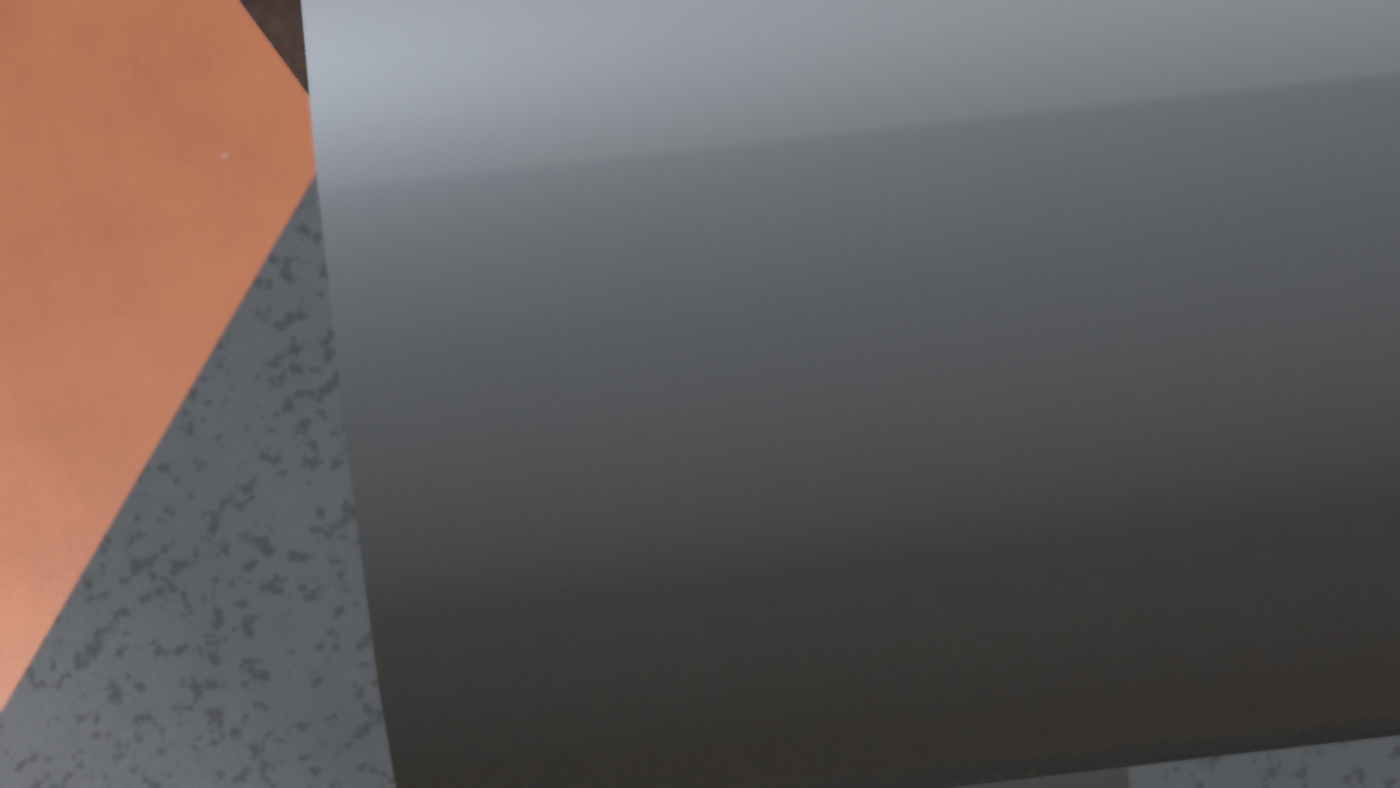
Where along the depth axis is the point at 279,526, counting from the camera?
=> 0.831 meters.
Distance between the point at 1395,472 and the point at 1374,325 please
=> 0.014 meters.
In this picture, how far from the camera is the point at 158,760?
=> 0.808 meters.
